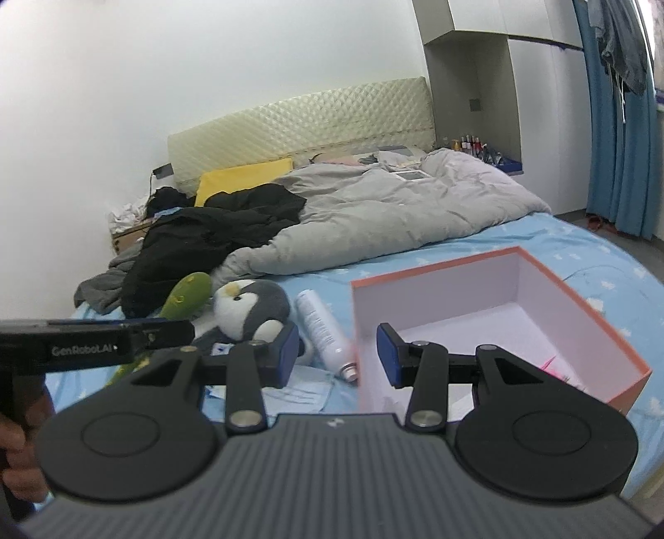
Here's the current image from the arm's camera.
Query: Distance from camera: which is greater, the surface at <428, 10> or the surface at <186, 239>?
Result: surface at <428, 10>
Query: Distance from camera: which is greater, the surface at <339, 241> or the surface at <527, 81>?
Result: surface at <527, 81>
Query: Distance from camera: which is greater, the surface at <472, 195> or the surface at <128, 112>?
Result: surface at <128, 112>
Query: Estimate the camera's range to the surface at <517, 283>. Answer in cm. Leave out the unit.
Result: 49.0
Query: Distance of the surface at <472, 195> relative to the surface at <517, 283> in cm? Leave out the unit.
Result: 52.7
